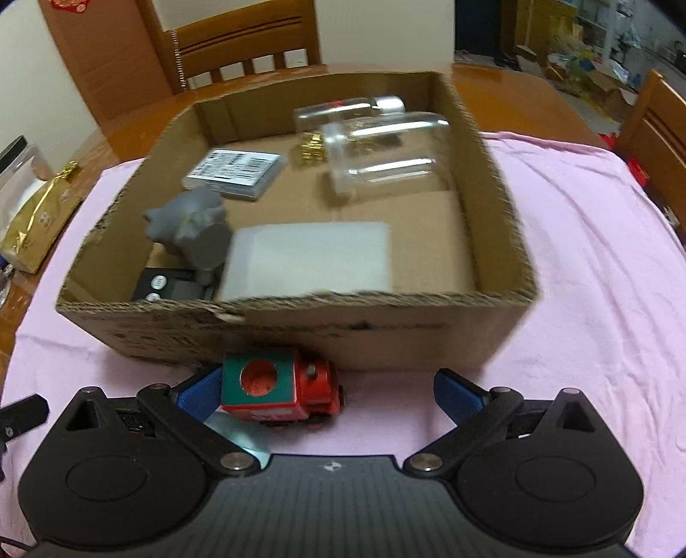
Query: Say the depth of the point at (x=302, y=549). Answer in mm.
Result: ~35 mm
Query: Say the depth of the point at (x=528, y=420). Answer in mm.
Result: ~75 mm
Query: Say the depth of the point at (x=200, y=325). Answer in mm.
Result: ~133 mm
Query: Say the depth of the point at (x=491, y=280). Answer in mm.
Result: ~155 mm
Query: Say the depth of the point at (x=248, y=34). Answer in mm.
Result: ~567 mm
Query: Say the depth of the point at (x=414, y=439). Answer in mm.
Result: ~156 mm
